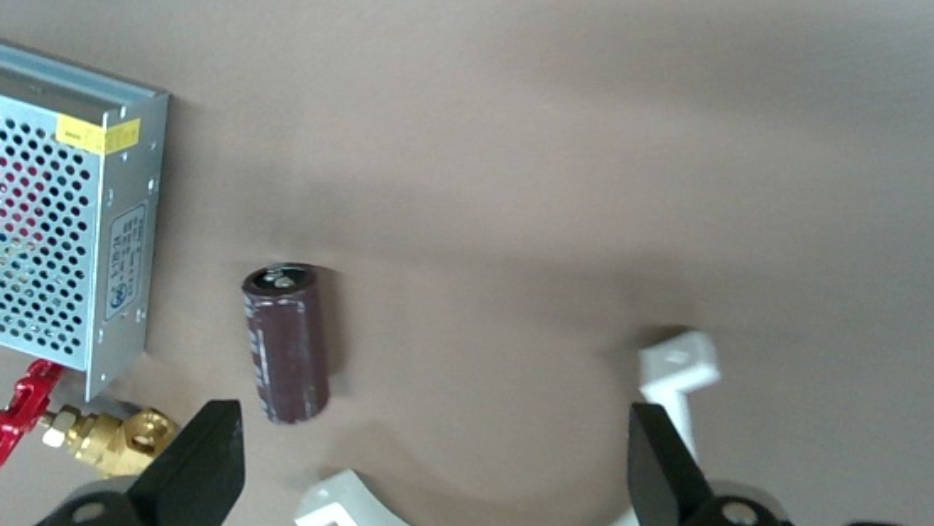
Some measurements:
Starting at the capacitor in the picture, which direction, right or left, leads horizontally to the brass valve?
left
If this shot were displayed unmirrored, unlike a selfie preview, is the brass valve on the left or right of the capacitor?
left
